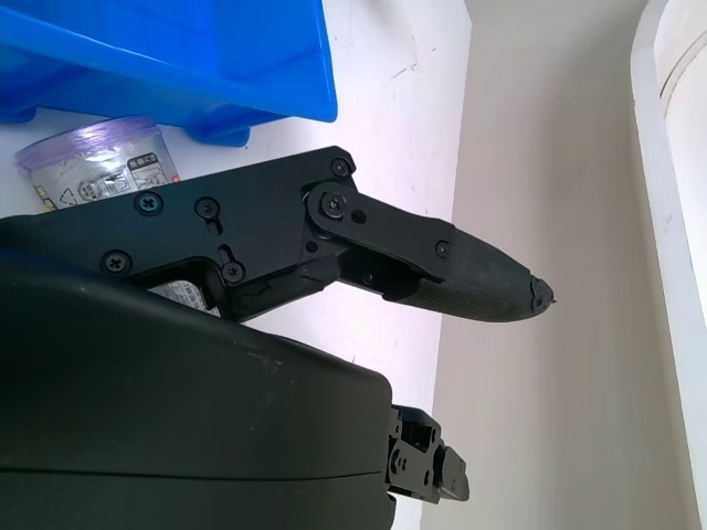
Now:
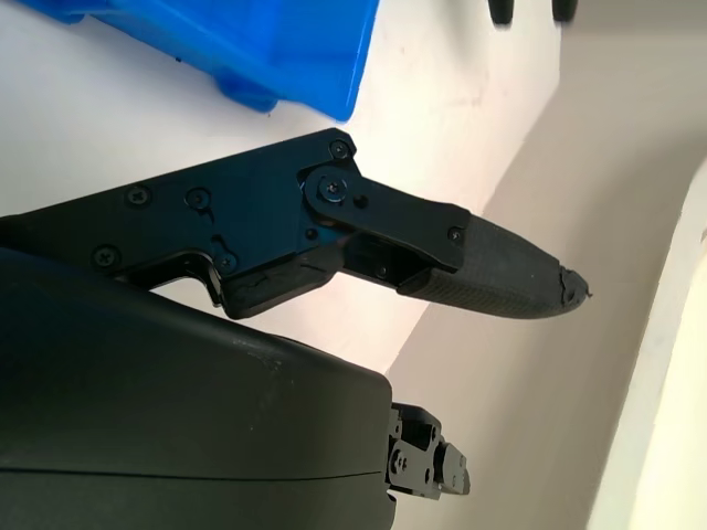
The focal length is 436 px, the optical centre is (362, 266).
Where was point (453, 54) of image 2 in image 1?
[381, 24]
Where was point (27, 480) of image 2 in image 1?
on the gripper
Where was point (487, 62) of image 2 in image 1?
[411, 22]
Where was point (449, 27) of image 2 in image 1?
out of view
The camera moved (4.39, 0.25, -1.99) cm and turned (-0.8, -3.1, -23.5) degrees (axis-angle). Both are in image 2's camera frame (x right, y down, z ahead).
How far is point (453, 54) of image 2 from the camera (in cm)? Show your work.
In image 1: (381, 24)
Lens distortion: small
Corrected for the turn = (381, 24) rotated by (0.8, 3.1, 23.5) degrees = (502, 47)
Disparity in x = 502 − 453 = 49 px
Pixels from centre = 502 − 362 = 140 px
Depth = (focal length × move right − pixels from centre × move ahead) / disparity = (436 × 4.39 − 140 × (-1.99)) / 49 = (1914.04 − (-278.6)) / 49 = 2192.64 / 49 = 44.7 cm
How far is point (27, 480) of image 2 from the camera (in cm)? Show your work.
In image 1: it moves with the camera, so can't triangulate
Depth ≈ 4.6 cm
